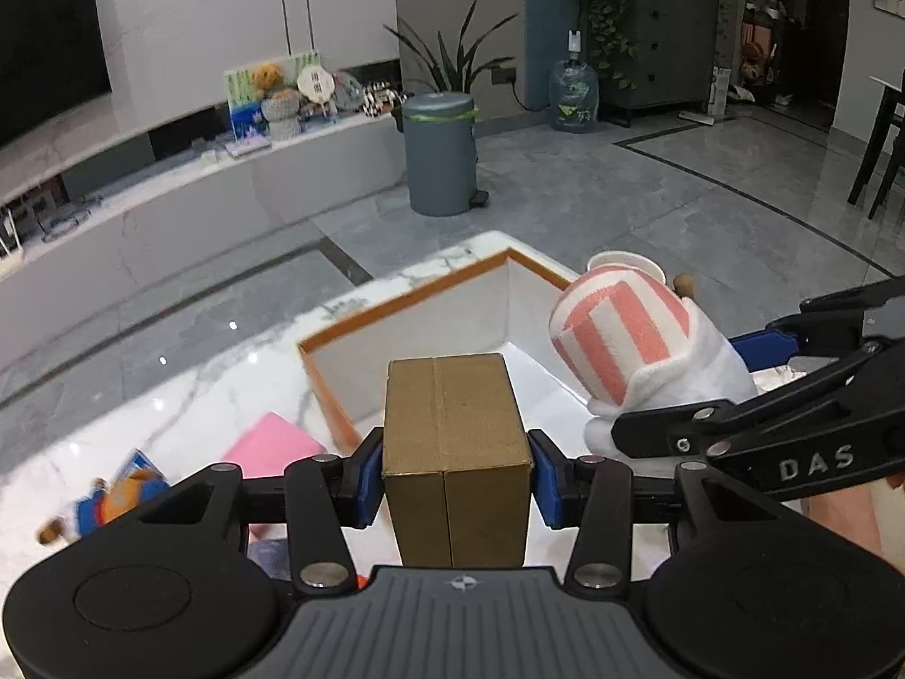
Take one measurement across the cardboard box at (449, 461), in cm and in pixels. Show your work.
Physical size: about 3.7 cm
Edges: (383, 462), (530, 460)
Size in the image = sqrt((530 - 383)^2 + (462 - 460)^2) = 147 px
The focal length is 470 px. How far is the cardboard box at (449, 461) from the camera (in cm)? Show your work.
Depth = focal length * physical size / size in the image = 470 * 3.7 / 147 = 11.8 cm
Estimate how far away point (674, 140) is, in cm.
226.4
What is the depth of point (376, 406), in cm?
42.0
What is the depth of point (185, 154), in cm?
146.5
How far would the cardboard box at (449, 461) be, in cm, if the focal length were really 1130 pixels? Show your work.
Depth = focal length * physical size / size in the image = 1130 * 3.7 / 147 = 28.4 cm
